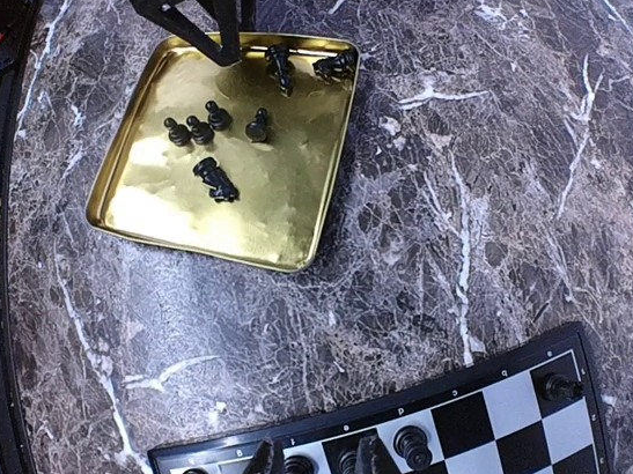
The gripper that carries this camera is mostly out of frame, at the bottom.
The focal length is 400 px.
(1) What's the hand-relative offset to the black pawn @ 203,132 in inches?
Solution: It needs 3.3 inches to the left, 2.0 inches up and 8.4 inches forward.
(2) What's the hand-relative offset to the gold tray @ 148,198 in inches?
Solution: It needs 4.8 inches to the left, 0.4 inches up and 7.6 inches forward.
